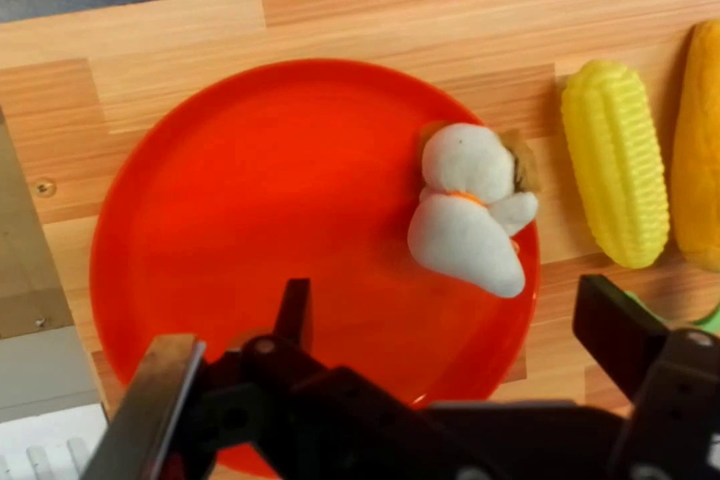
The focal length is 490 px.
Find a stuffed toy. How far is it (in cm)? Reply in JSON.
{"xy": [457, 229], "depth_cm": 19.2}
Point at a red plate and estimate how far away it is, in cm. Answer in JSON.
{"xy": [257, 207], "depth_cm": 21.2}
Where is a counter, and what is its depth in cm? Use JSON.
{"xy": [157, 59], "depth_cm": 19.8}
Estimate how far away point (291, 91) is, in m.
0.200
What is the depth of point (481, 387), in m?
0.239
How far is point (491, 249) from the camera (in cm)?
19.1
